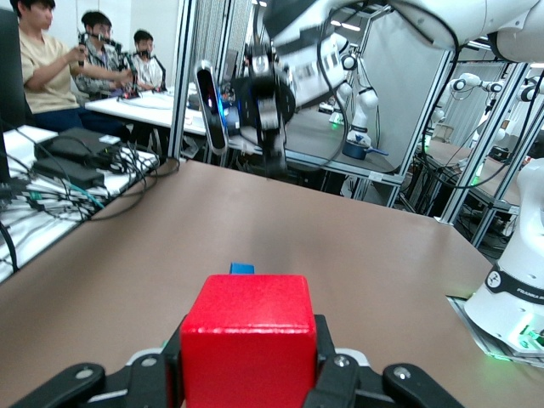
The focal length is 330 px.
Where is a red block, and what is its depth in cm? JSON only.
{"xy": [248, 329], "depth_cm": 11.7}
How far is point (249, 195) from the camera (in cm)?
120.8
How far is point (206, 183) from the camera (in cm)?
123.1
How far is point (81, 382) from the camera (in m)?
0.101
